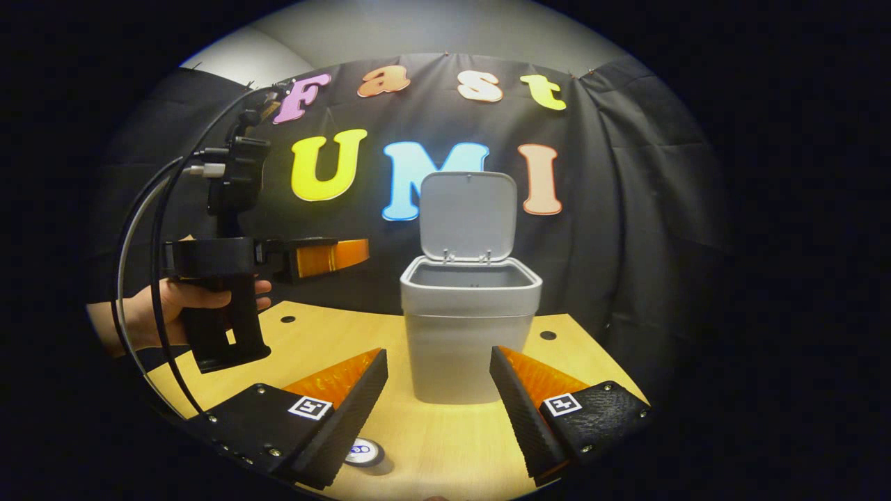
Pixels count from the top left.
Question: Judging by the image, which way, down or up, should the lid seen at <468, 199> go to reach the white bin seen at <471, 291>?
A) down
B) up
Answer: A)

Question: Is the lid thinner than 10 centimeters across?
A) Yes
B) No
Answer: B)

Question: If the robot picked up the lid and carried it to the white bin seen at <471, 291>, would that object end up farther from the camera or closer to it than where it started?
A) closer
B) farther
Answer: A)

